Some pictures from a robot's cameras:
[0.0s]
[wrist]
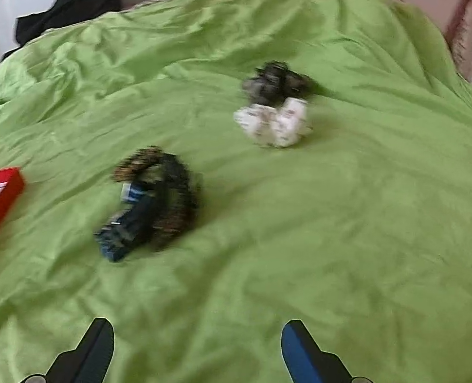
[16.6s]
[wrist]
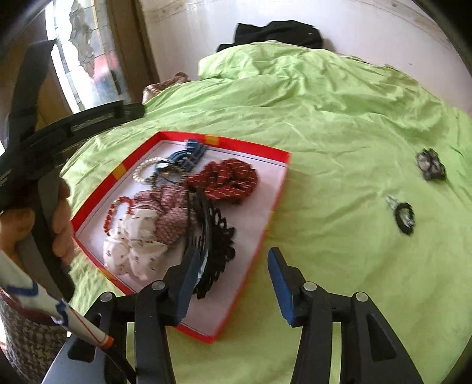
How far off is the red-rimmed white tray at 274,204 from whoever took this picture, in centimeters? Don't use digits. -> twenty-two centimetres
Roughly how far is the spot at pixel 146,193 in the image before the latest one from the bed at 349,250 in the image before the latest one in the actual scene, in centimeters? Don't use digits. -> eighteen centimetres
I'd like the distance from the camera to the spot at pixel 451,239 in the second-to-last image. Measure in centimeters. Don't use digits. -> twenty-two centimetres
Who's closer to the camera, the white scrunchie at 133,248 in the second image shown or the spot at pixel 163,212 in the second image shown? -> the white scrunchie at 133,248 in the second image shown
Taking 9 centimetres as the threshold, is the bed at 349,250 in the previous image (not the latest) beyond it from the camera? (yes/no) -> yes
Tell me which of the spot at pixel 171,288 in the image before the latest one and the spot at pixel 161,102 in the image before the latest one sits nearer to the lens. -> the spot at pixel 171,288 in the image before the latest one
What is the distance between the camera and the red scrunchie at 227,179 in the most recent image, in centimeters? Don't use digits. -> twenty-two centimetres
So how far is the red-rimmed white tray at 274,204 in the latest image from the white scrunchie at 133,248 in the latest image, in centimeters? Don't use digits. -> seventeen centimetres
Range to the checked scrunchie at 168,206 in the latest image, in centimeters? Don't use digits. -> twenty centimetres
